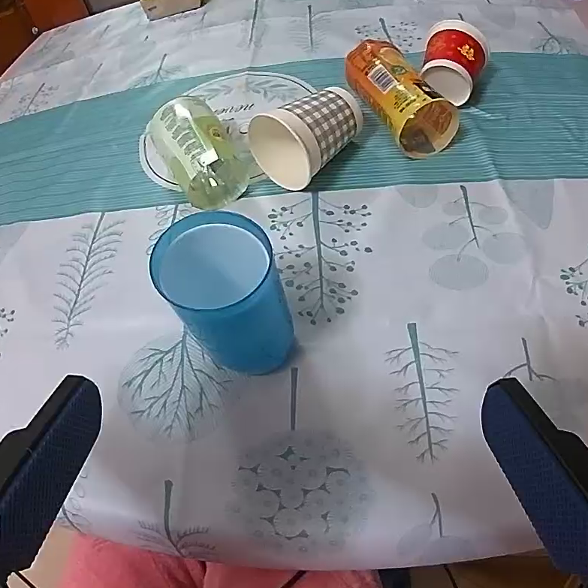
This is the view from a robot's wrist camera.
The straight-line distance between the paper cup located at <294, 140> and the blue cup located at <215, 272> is 185 millimeters.
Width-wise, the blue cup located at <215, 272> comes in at 64 millimeters.
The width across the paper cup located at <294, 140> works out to 67 millimeters.
